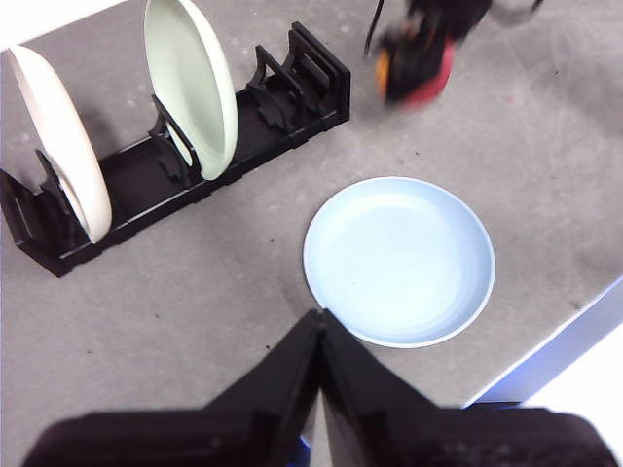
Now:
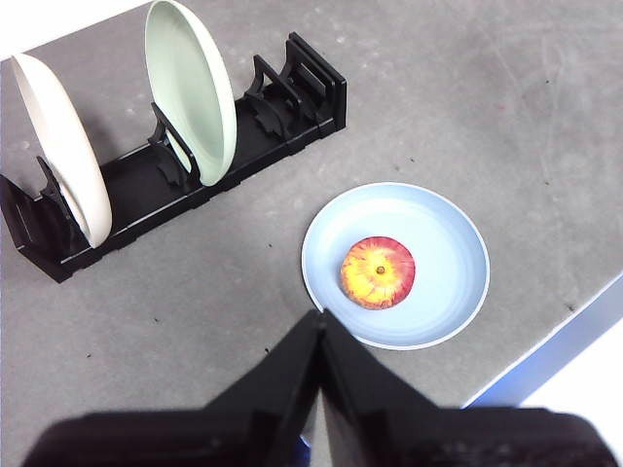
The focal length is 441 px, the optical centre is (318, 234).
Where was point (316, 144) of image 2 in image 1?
[320, 137]
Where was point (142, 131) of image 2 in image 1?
[143, 124]
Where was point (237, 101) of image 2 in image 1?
[238, 93]
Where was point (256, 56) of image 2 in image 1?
[258, 47]
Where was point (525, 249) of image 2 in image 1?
[531, 246]
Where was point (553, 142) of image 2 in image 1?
[561, 135]
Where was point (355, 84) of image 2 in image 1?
[359, 75]
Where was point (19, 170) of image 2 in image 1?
[19, 164]
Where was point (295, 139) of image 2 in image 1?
[298, 132]
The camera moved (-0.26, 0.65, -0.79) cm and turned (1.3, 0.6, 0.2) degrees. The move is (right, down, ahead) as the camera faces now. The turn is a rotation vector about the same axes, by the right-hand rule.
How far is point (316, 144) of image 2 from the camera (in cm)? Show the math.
In image 1: (320, 137)
Lens distortion: small
Without the rotation = (320, 137) rotated by (-1.3, -0.6, -0.2) degrees = (315, 147)
Shift in y = 147 - 144 = 3 px, too small to triangulate
Estimated depth: about 58.7 cm
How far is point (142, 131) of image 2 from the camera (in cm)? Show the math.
In image 1: (143, 124)
Lens distortion: small
Without the rotation = (143, 124) rotated by (-1.3, -0.6, -0.2) degrees = (138, 135)
Shift in x = 138 - 142 = -4 px, too small to triangulate
Estimated depth: about 61.1 cm
